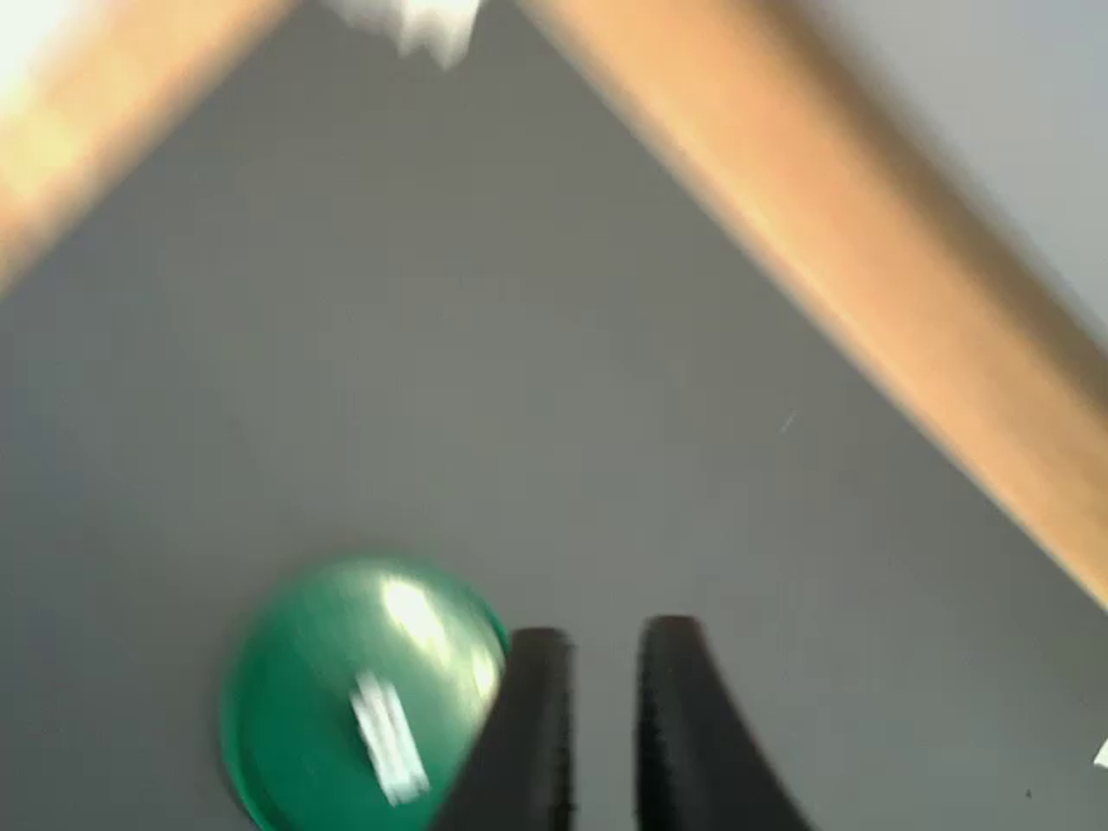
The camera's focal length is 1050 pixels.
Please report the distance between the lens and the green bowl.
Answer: 31.0 cm
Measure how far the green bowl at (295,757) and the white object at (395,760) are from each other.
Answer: 2.9 cm
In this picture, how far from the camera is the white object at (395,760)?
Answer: 31.6 cm
